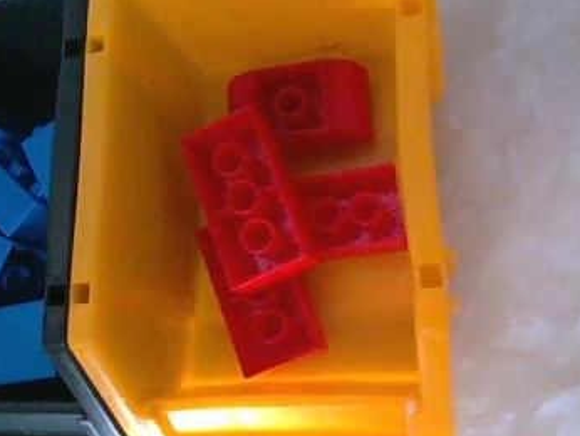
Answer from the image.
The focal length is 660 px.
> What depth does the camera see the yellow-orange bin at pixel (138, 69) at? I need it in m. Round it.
around 0.26 m
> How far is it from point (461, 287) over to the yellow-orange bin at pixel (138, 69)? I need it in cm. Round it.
around 15 cm
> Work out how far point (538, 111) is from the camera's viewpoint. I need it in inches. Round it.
around 11 in
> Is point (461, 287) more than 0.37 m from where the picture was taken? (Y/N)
N
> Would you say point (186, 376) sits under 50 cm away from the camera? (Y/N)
Y
